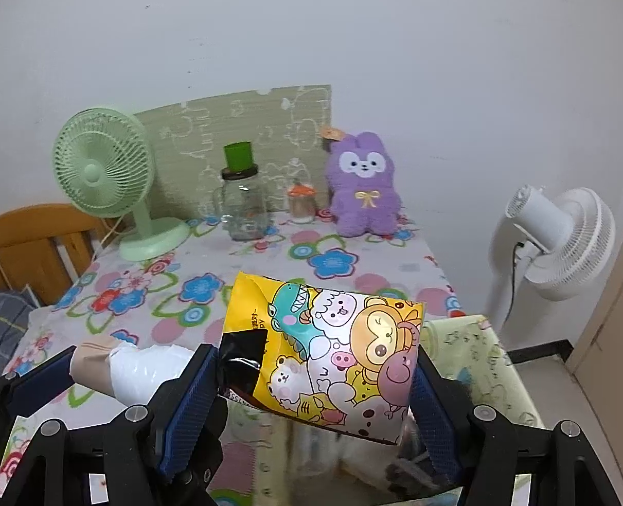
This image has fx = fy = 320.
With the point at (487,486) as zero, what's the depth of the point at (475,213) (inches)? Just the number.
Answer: 27.4
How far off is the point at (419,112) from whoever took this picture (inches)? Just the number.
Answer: 24.6
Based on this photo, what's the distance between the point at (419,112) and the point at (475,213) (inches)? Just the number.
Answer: 11.8
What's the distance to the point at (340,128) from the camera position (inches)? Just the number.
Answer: 25.5
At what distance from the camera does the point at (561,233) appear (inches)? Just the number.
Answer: 21.4
